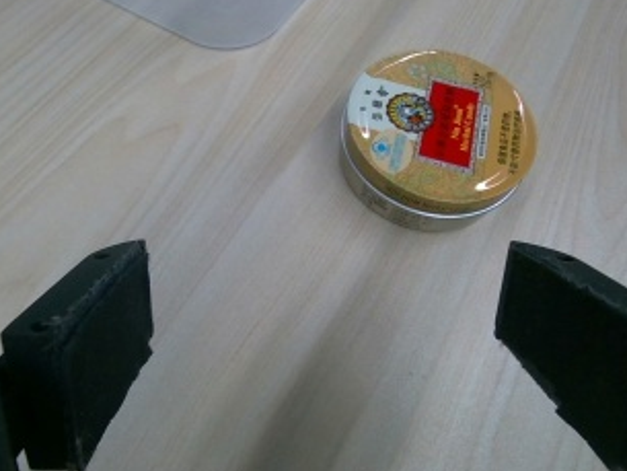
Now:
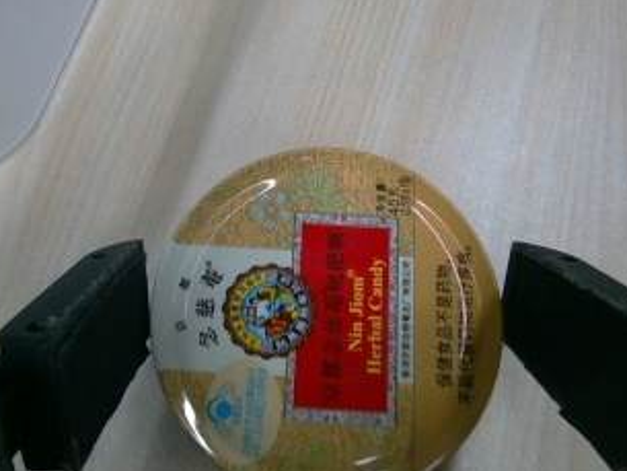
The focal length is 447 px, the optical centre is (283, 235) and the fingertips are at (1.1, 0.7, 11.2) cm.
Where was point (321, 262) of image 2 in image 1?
[440, 98]
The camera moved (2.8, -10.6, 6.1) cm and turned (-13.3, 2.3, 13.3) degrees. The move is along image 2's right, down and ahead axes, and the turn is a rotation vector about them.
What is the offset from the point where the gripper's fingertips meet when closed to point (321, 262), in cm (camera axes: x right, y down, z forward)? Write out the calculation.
In image 1: (440, 98)
Lens distortion: small
With the camera's turn undone = (440, 98) rotated by (13.3, -2.3, -13.3) degrees = (385, -59)
Disparity in y = -59 - 262 = -321 px
Pixels from centre = -59 - 235 = -294 px
Depth = (focal length * move down - pixels from centre * move ahead) / disparity = (447 * (-10.6) - (-294) * 6.1) / (-321) = (-4738.2 - (-1793.4)) / (-321) = -2944.8 / (-321) = 9.2 cm
Right of the camera = (x - centre x) * depth / focal length = (321 - 283) * 9.2 / 447 = 0.8 cm
Down from the camera = (y - centre y) * depth / focal length = (262 - 235) * 9.2 / 447 = 0.6 cm
Offset = (right, down, depth) - fingertips = (0.8, 0.6, 9.2) - (1.1, 0.7, 11.2) = (-0.3, -0.1, -2.0) cm
Between the fingers? yes
